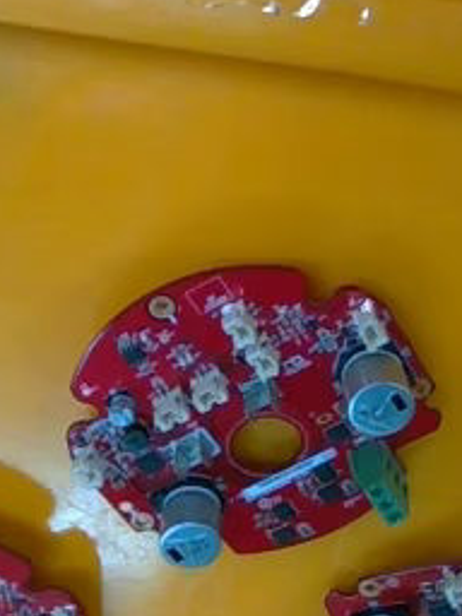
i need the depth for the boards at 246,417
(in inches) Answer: 9.6 inches
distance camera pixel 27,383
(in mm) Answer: 256 millimetres
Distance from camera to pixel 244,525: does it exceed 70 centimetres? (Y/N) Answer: N
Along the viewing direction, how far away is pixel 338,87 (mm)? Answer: 218 millimetres
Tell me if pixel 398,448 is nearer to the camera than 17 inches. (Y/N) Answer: Y
